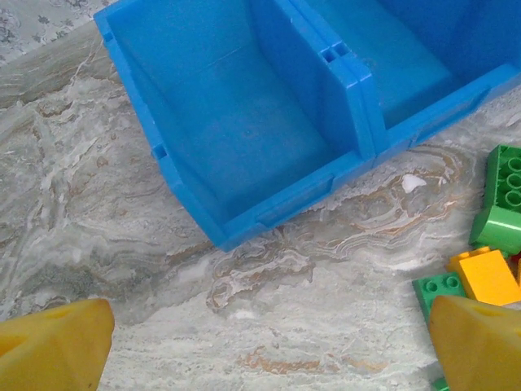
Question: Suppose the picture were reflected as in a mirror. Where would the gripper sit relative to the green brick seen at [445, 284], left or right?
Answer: Right.

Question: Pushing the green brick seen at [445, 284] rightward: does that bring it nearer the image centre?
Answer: No.

